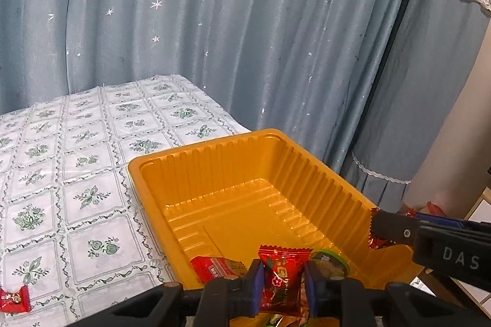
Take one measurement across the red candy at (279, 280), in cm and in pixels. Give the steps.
Actual size ≈ 3.8 cm
Edges: (275, 313), (285, 247)
Size in the image = √((285 - 275)² + (313 - 247)²) = 67 px
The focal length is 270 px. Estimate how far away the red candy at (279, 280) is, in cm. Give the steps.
Depth = focal length · actual size / size in the image = 270 · 3.8 / 67 = 15.3 cm
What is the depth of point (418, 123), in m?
1.075
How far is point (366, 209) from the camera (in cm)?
29.2
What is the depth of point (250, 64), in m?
0.857
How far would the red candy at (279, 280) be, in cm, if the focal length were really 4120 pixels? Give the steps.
Depth = focal length · actual size / size in the image = 4120 · 3.8 / 67 = 233.7 cm
